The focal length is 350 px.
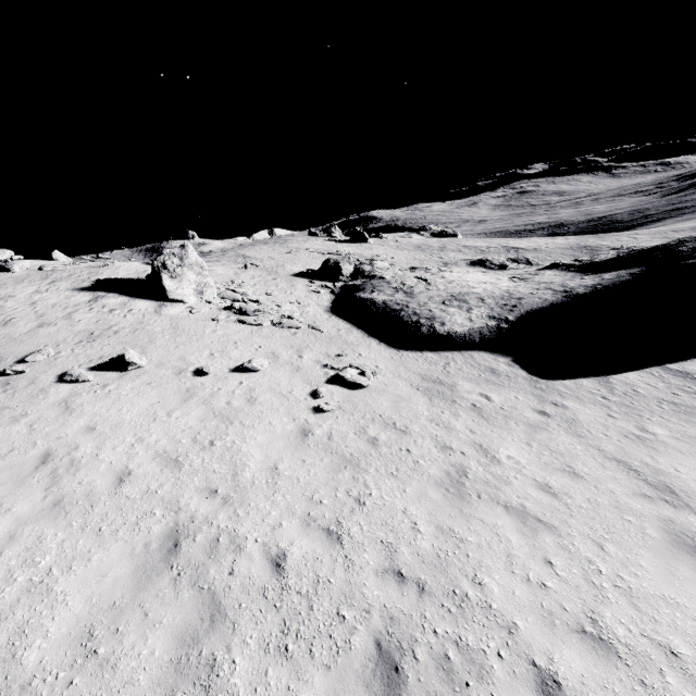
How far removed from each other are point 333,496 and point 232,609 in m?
2.79

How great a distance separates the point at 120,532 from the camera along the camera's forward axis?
6457 millimetres

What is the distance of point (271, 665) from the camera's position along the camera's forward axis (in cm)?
460

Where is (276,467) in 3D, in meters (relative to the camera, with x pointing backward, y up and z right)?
(-8.45, -2.89, -1.73)

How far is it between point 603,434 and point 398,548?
24.7 feet

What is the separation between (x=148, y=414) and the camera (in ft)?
32.7

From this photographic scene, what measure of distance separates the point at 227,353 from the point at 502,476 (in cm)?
1104

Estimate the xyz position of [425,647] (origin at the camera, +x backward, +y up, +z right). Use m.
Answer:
(-4.79, -4.13, 1.07)

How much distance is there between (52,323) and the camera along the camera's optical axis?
49.6 ft

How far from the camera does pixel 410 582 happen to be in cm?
571

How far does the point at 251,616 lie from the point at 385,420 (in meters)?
6.32

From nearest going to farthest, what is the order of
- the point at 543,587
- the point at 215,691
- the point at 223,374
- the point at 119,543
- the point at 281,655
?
the point at 215,691 → the point at 281,655 → the point at 543,587 → the point at 119,543 → the point at 223,374

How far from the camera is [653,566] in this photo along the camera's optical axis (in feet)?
19.4

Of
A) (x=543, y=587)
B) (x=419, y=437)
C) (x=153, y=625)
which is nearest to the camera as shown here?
(x=153, y=625)

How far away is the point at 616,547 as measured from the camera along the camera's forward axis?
6.29m

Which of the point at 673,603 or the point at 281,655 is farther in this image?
the point at 673,603

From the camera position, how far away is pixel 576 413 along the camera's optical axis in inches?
445

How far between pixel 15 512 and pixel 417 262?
42.0 meters

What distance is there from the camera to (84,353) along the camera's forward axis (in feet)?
42.8

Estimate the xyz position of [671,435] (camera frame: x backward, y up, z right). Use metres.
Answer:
(-10.02, -2.52, 9.32)

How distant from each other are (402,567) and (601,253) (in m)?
33.0

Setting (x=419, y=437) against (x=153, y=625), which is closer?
(x=153, y=625)

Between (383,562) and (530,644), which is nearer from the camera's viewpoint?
(530,644)
